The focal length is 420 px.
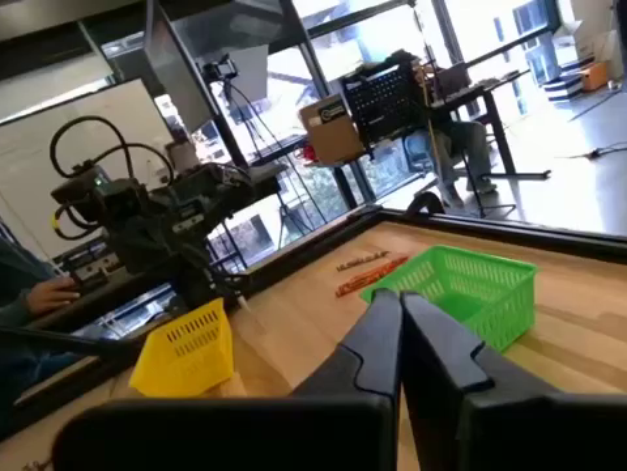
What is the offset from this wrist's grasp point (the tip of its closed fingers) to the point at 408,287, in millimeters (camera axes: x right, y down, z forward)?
(82, 39, 356)

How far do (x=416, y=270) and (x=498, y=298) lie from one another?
0.142 m

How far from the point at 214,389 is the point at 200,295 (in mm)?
236

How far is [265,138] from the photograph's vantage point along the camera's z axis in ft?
11.722

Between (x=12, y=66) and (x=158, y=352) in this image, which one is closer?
(x=158, y=352)

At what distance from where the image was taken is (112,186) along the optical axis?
59.0 cm

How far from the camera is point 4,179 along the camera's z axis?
2.762 meters

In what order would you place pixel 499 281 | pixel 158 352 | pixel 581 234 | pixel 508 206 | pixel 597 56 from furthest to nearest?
pixel 597 56 > pixel 508 206 > pixel 158 352 > pixel 581 234 > pixel 499 281

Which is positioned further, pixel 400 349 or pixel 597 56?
pixel 597 56

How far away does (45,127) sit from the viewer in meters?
2.807

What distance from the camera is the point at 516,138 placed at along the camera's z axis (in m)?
4.056

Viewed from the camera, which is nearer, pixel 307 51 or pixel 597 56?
pixel 307 51

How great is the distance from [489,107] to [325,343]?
10.278ft

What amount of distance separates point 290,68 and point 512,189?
2.093m

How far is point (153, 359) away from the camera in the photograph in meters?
0.585

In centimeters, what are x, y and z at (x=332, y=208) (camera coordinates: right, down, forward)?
(16.8, -22.2, 353.6)

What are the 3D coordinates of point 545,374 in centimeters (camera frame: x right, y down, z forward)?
(18.0, 10.9, 31.0)

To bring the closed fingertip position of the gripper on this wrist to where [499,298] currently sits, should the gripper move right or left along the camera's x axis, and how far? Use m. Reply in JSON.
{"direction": "right", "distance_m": 0.128}

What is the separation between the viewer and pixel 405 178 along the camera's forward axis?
387.6 cm

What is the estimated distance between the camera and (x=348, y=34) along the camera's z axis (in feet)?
12.479

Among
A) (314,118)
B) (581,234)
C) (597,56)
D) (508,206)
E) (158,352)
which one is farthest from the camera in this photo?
(597,56)

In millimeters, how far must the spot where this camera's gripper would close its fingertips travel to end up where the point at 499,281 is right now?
327

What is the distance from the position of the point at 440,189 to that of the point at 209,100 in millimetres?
2368

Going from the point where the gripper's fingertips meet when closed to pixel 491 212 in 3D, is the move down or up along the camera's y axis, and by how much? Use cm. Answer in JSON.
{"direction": "up", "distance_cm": 18.0}

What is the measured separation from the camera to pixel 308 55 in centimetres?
366.9

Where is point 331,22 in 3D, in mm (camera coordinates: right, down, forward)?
(164, -1879, 3750)

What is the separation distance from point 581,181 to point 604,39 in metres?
2.706
